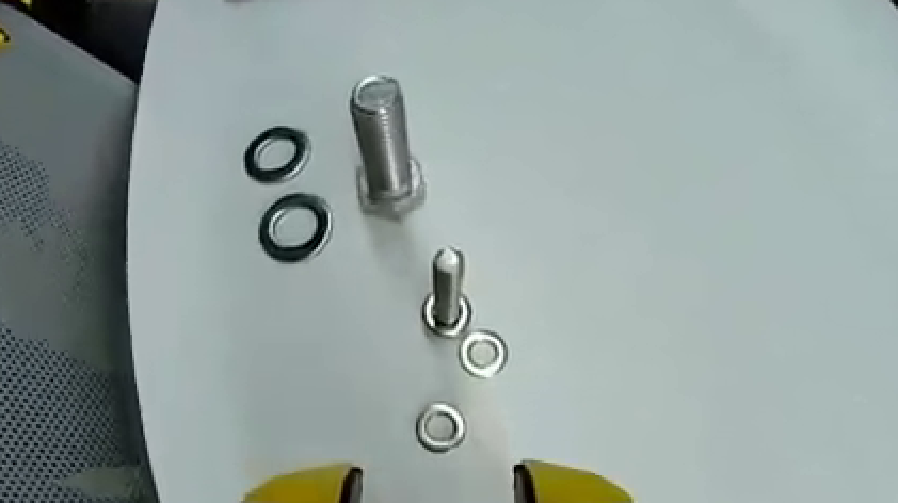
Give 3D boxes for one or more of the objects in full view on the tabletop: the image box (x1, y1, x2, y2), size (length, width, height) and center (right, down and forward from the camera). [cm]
1. large silver bolt: [424, 247, 471, 337]; [1.7, 1.0, 6.1]; [-0.1, 1.6, 15.5] cm
2. large silver bolt: [350, 75, 424, 217]; [2.6, 2.0, 6.8]; [-2.5, -3.8, 17.5] cm

